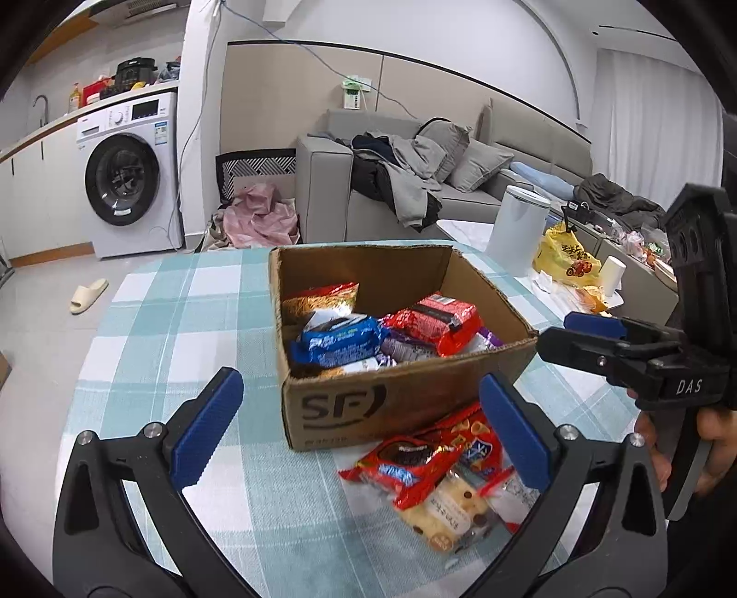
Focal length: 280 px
Question: is there a red cookie pack here
Reply YES or NO.
Answer: YES

Question: Looking at this photo, is pixel 271,321 or pixel 417,125 farther from where the picture was taken?
Answer: Pixel 417,125, by depth.

Question: What's the distance between pixel 446,83 and pixel 517,484?
Answer: Around 308.1 cm, point to point.

